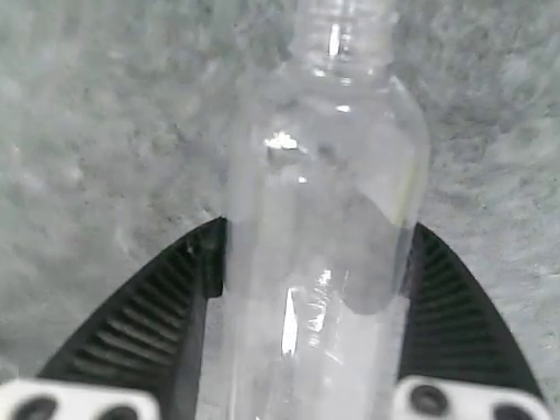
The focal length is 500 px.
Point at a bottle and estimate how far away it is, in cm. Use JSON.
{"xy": [329, 139], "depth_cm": 13.2}
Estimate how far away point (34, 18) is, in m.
0.129
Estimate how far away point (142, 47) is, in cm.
13.3
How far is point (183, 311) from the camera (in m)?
0.098
